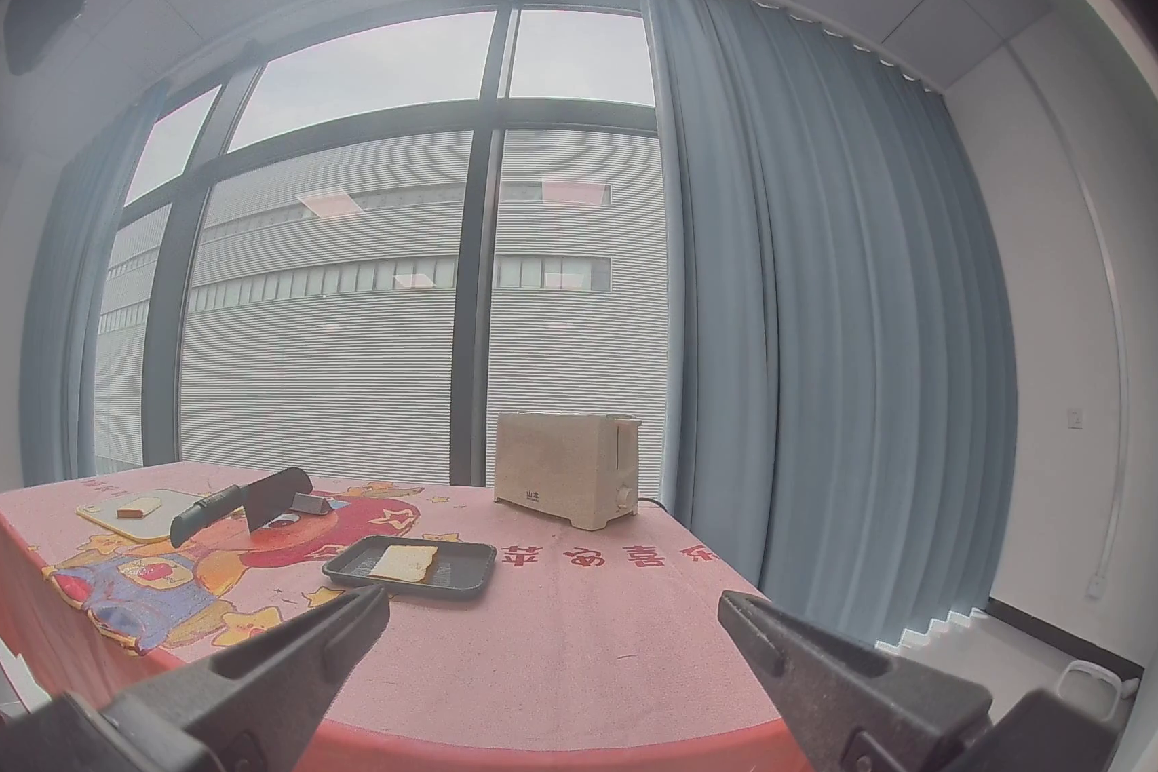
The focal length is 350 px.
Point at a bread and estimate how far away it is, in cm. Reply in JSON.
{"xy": [409, 564], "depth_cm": 31.9}
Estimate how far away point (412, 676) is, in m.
0.19
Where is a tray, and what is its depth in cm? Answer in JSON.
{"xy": [458, 574], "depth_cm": 32.5}
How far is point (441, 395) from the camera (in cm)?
112.3
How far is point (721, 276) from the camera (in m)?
0.79
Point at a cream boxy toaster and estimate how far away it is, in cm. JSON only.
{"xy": [572, 466], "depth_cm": 50.0}
